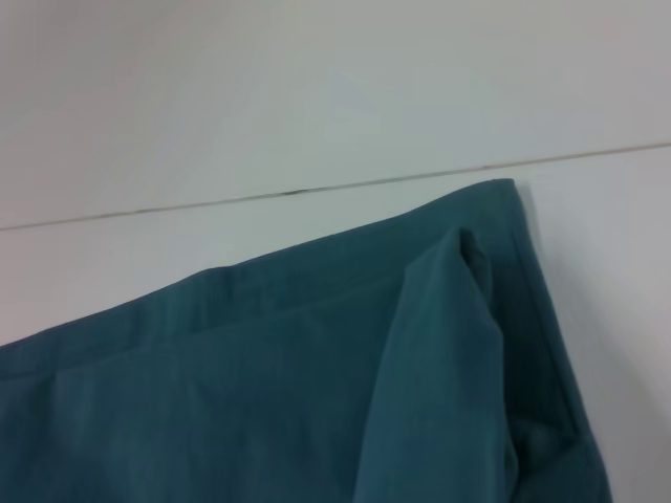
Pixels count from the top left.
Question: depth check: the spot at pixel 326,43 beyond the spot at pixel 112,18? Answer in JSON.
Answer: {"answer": false}

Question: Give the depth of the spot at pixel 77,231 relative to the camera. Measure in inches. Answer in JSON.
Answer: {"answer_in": 17.4}

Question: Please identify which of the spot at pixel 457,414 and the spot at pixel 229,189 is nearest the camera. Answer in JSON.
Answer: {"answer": "spot at pixel 457,414"}

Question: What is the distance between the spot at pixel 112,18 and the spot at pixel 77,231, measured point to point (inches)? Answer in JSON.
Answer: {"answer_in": 11.5}

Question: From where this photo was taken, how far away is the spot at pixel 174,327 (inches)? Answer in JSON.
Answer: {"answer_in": 13.6}

